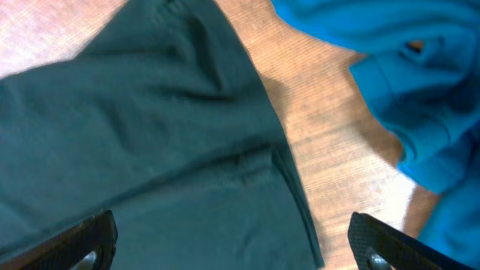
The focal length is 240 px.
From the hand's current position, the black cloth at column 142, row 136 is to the left.
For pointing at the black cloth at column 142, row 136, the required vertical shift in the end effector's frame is down.
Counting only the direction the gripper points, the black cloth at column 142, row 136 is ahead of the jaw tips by 13 centimeters.
